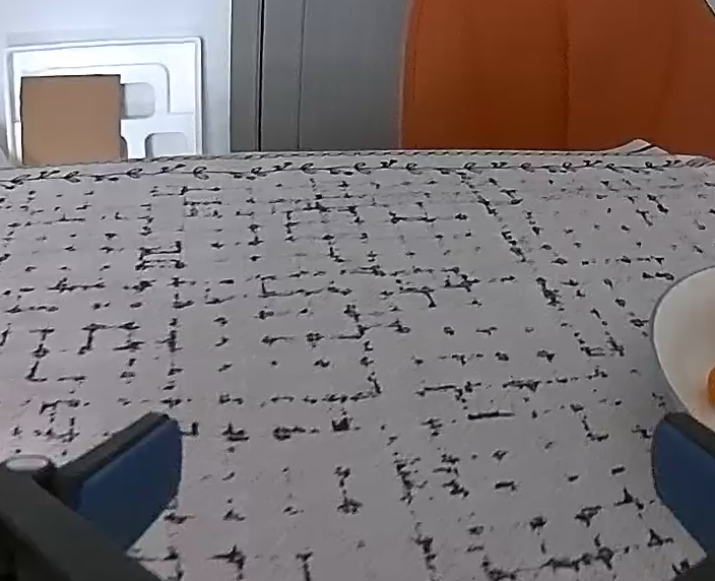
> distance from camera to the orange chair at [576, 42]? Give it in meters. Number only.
0.835
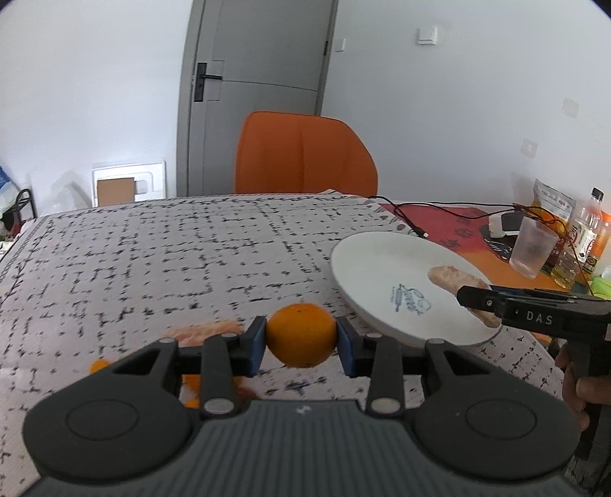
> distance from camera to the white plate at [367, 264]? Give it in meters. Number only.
0.329
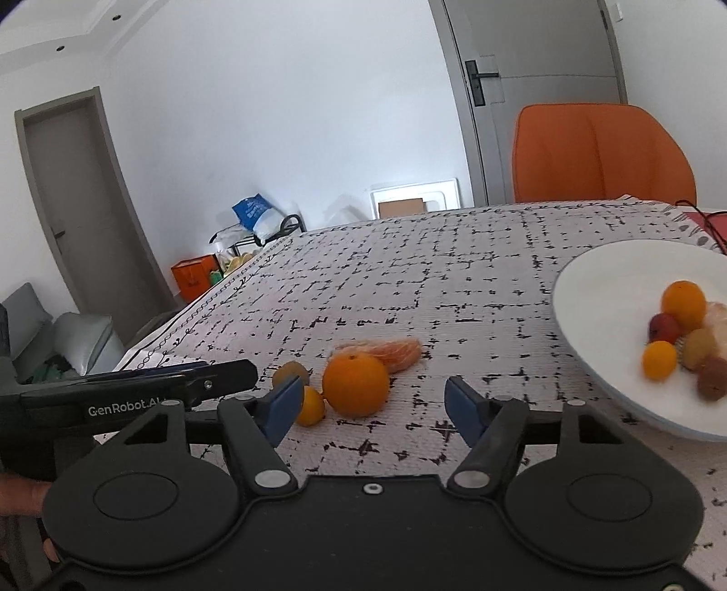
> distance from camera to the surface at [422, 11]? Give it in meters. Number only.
1.153
